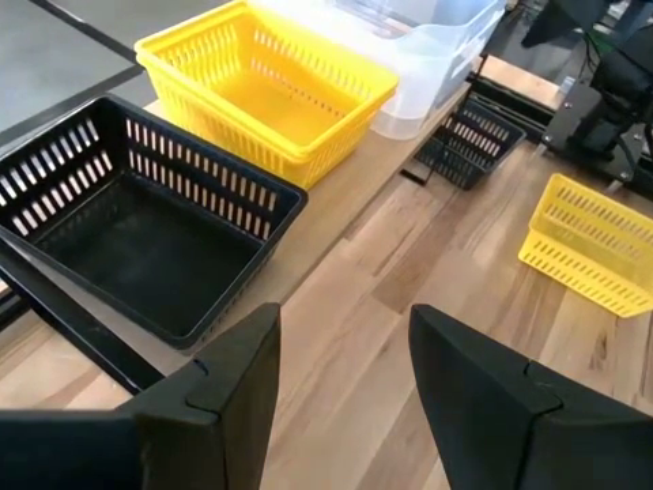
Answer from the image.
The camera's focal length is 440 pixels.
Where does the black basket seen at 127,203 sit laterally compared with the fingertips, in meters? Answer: 0.138m left, roughly.
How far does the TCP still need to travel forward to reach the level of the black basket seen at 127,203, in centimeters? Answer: Still 19.6cm.
